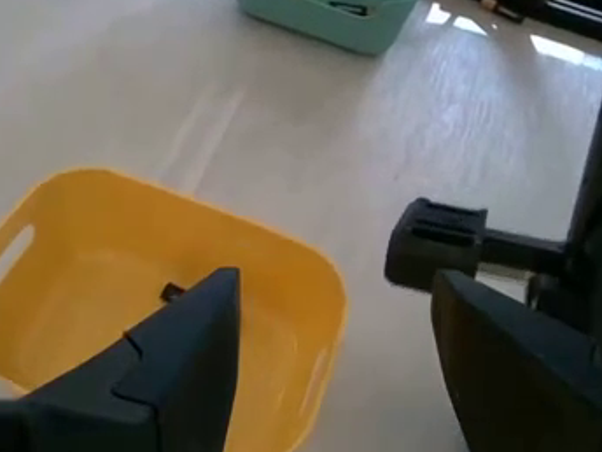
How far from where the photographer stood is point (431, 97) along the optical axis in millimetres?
452

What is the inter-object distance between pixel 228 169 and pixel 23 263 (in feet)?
0.47

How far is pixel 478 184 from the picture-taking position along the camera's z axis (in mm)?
402

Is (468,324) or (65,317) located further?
(65,317)

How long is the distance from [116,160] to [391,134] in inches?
7.67

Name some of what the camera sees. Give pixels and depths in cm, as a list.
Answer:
- orange tray [55, 270]: 28.6 cm

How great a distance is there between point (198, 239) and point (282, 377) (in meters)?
0.08

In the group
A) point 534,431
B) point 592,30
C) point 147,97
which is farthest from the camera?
point 592,30

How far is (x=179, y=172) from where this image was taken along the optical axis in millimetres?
354

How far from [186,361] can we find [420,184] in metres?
0.34

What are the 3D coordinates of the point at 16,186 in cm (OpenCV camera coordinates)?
(-16.8, -2.3, 32.4)

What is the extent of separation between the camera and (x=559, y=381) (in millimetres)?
67

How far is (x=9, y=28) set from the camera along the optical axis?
402 millimetres

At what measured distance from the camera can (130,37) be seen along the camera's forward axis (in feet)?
1.39

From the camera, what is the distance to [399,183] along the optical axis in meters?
0.39

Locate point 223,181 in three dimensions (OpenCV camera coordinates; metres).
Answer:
(-0.050, -0.029, 0.358)

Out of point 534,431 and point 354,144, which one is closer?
point 534,431

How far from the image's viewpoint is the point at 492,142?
43.2 cm
